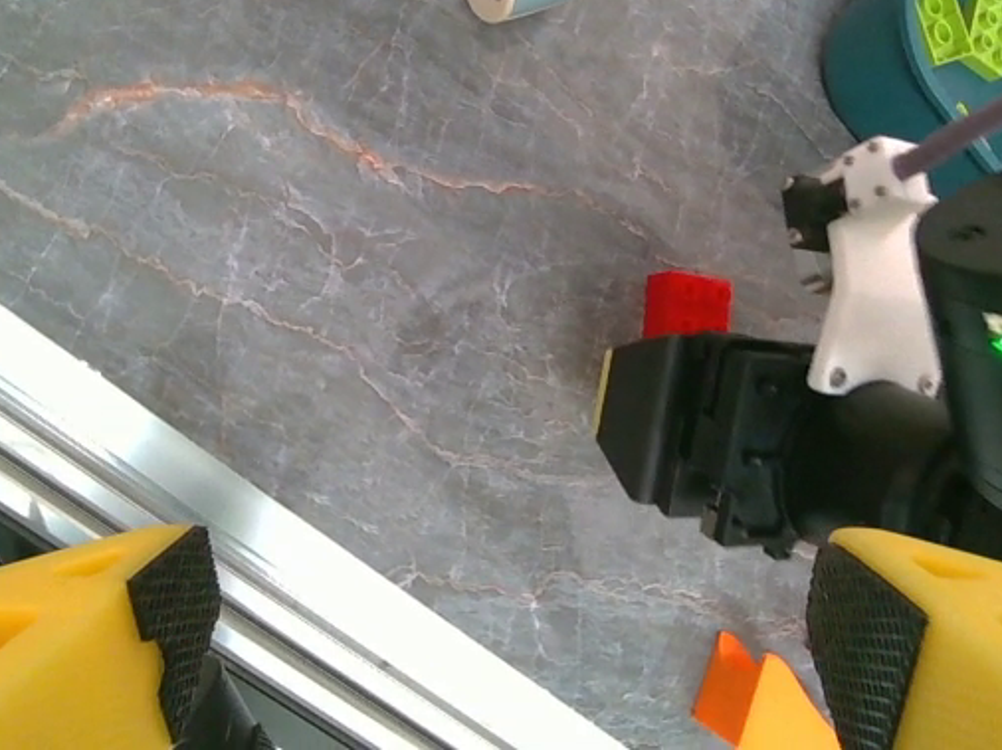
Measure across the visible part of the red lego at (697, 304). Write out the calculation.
Physical size ≈ 3.6 cm
Edge pixels: (646, 304), (729, 304)
Apparent size = 729 - 646 = 83 px
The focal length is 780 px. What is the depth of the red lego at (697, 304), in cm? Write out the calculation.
Distance from the camera = focal length * physical size / apparent size = 780 * 3.6 / 83 = 33.8 cm
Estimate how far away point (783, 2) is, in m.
0.395
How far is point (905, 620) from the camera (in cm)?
7.4
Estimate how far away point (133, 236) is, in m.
0.271
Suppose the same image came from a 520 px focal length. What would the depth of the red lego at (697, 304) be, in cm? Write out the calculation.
Distance from the camera = focal length * physical size / apparent size = 520 * 3.6 / 83 = 22.6 cm
